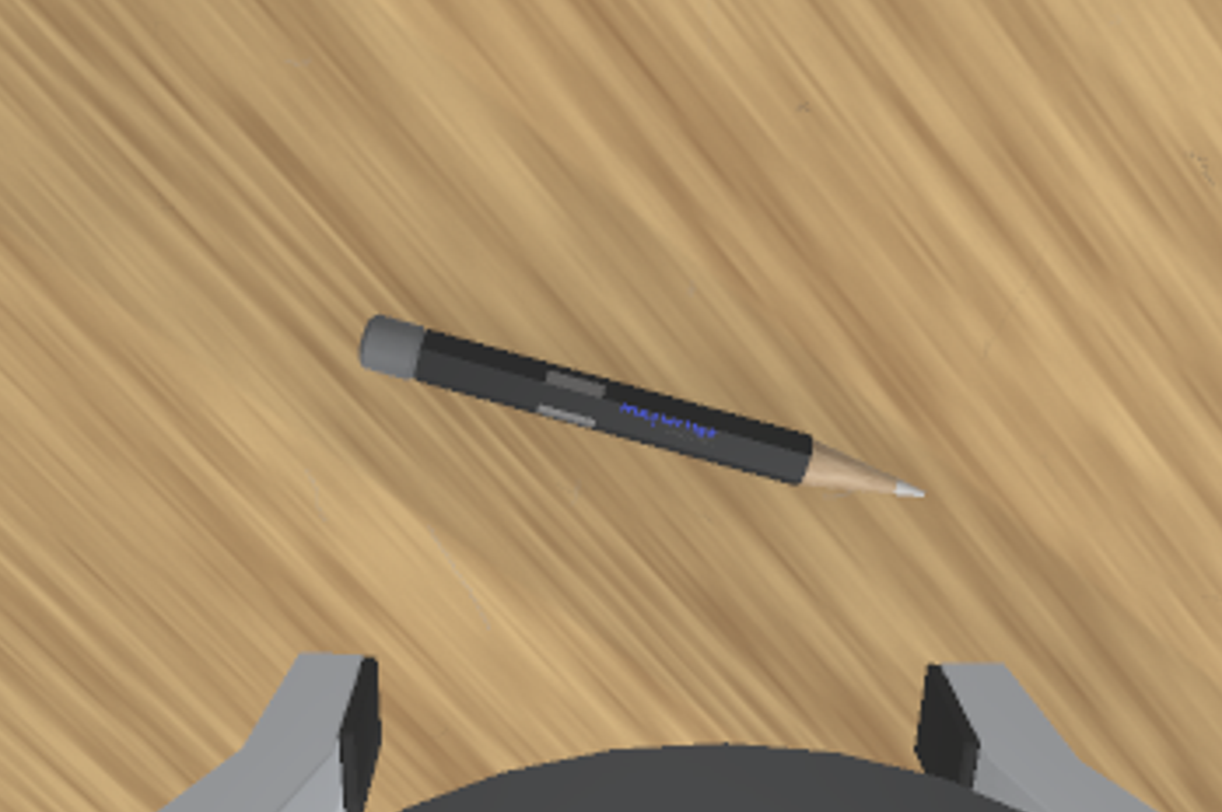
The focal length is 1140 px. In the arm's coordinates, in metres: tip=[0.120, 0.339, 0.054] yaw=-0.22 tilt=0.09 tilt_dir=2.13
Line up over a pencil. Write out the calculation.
Pencil: at (614, 407)
Where the gripper would land: (652, 532)
Offset right in the image ≈ -0.008 m
Offset up in the image ≈ 0.026 m
Image right, in the arm's axes = (cos(yaw), sin(yaw)) = (cos(-0.22), sin(-0.22)) = (0.976, -0.218)
Image up, in the arm's axes = (-sin(yaw), cos(yaw)) = (0.218, 0.976)
Move = offset right × image right + offset up × image up = -0.008 × (0.976, -0.218) + 0.026 × (0.218, 0.976) = (-0.002, 0.027) m
Goal = tip + move = (0.120, 0.339) + (-0.002, 0.027) = (0.118, 0.366) m
Distance to move = √((-0.002)² + 0.027²) = 0.027 m
Lined up before the move (within 0.02 m)? 0.027 ≥ 0.02, so no
